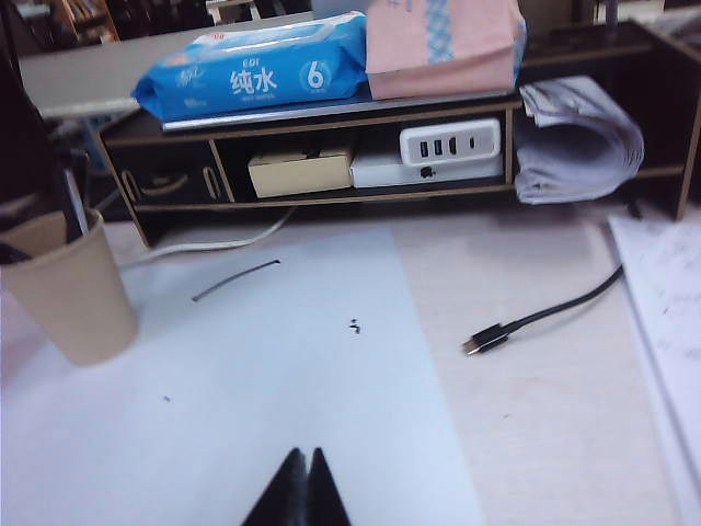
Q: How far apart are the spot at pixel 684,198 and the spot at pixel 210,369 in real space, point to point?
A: roughly 371 mm
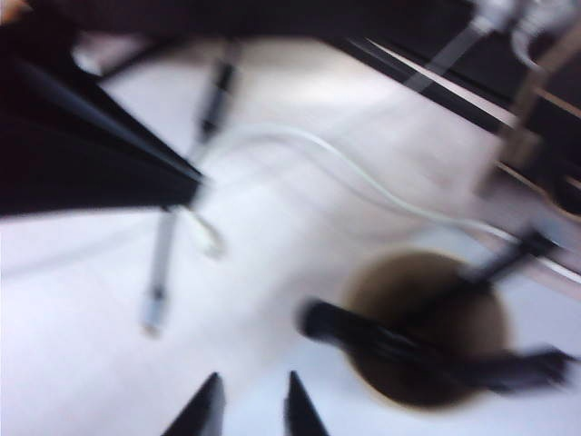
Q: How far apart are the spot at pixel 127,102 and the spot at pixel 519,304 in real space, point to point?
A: roughly 388 mm
